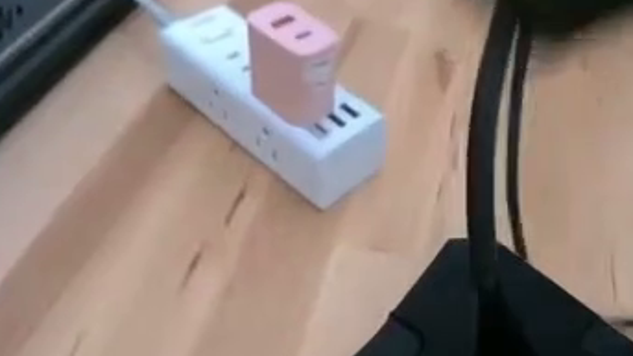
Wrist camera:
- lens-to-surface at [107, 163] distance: 0.334 metres
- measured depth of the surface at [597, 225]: 0.308 metres
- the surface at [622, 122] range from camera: 0.364 metres
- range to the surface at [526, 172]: 0.333 metres
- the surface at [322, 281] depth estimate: 0.286 metres
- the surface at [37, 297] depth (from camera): 0.282 metres
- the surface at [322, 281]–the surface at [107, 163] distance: 0.132 metres
